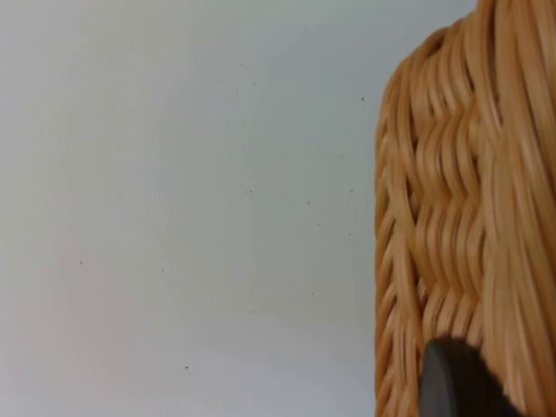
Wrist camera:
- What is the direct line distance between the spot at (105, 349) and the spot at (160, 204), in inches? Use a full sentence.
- The segment joining the spot at (105, 349) and the spot at (160, 204) has a length of 2.8 inches.
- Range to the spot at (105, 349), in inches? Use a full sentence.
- The camera is separated from the spot at (105, 349) by 10.1 inches.
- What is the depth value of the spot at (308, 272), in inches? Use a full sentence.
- The distance from the camera to the spot at (308, 272) comes out to 11.7 inches.
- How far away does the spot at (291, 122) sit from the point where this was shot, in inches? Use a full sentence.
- From the look of it, the spot at (291, 122) is 11.7 inches from the camera.
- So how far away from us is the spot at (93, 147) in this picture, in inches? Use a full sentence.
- The distance from the camera to the spot at (93, 147) comes out to 10.2 inches.
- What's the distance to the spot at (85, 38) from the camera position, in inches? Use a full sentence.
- Seen from the camera, the spot at (85, 38) lies at a depth of 10.3 inches.
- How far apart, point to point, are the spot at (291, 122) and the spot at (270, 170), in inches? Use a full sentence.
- The 3D distance between the spot at (291, 122) and the spot at (270, 170) comes to 1.2 inches.
